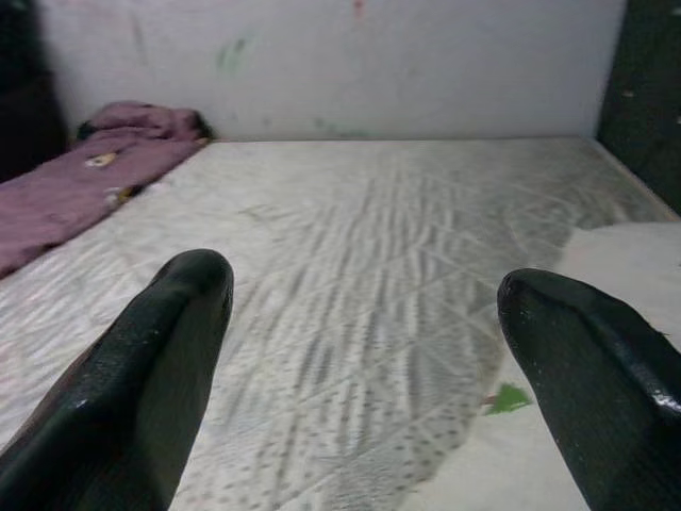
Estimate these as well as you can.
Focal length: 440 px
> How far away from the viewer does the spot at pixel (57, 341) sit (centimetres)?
64.8 cm
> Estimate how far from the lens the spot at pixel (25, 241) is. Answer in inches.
35.0 in
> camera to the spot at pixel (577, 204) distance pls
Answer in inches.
35.0 in
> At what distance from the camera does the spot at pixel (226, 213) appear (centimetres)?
98.1 cm
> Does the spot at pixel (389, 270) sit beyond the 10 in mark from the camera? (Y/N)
Y
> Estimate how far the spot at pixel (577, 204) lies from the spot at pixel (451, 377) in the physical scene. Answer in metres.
0.561 m
